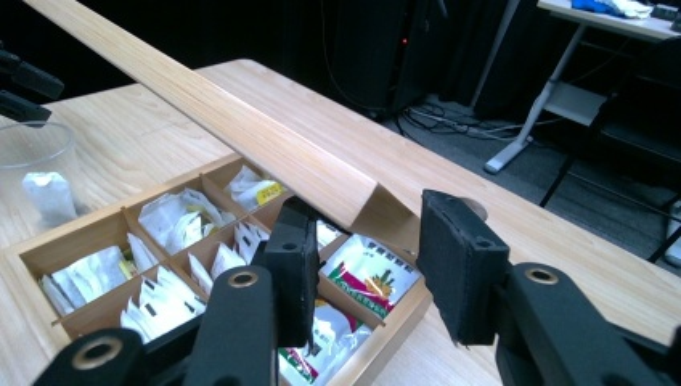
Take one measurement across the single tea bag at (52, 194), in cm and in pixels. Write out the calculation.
Physical span ≈ 3.9 cm
Edge pixels: (33, 203), (70, 187)
Span in pixels = √((70 − 33)² + (203 − 187)²) = 40 px
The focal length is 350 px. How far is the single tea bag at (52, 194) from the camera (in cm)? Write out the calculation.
Distance = focal length × physical span ÷ span in pixels = 350 × 3.9 ÷ 40 = 34.1 cm
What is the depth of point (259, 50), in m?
1.42
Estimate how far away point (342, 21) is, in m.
1.60
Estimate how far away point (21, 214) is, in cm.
34.9
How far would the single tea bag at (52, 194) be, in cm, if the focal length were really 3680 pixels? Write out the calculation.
Distance = focal length × physical span ÷ span in pixels = 3680 × 3.9 ÷ 40 = 358.8 cm
